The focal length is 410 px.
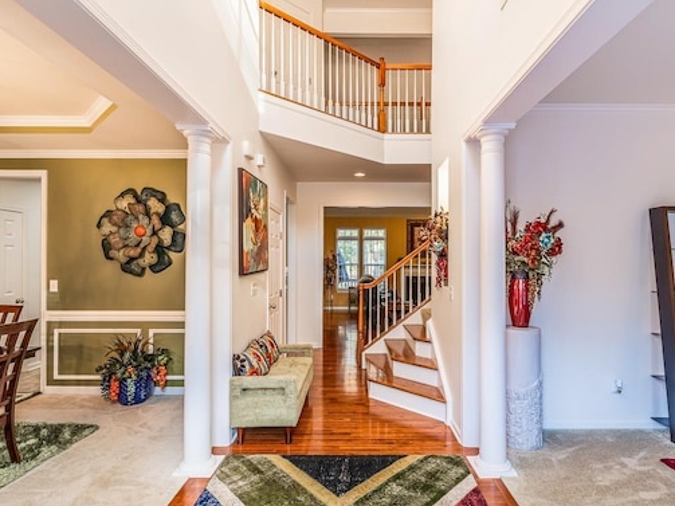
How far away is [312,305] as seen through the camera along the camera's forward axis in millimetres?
6824

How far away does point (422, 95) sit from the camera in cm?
574

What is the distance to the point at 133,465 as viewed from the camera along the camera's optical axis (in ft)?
10.0

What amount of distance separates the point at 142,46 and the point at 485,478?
328 cm

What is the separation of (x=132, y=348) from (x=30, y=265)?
7.40 ft

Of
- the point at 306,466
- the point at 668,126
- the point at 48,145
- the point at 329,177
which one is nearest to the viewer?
the point at 306,466

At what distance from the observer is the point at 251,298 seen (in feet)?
12.9

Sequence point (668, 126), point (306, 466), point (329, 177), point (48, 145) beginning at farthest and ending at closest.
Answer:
point (329, 177) > point (48, 145) > point (668, 126) > point (306, 466)

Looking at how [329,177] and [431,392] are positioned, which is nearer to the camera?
[431,392]

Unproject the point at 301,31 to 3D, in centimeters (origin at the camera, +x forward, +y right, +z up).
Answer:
(484, -42, 262)

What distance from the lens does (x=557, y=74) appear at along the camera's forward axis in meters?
2.02

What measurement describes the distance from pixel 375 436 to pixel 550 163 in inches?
113

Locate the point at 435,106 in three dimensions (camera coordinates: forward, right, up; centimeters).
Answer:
(446, 109, 162)

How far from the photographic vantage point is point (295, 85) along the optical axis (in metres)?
5.26

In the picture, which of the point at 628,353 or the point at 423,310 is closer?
the point at 628,353

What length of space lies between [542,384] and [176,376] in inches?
147

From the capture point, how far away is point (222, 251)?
10.4 feet

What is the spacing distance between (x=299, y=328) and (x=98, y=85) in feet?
15.5

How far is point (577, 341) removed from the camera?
3595 millimetres

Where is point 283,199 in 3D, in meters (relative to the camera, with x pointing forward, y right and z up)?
(5.66, -0.73, 0.74)

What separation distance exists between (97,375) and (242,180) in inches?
115

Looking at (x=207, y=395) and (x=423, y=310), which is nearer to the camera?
(x=207, y=395)

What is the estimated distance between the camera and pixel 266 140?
14.5 feet
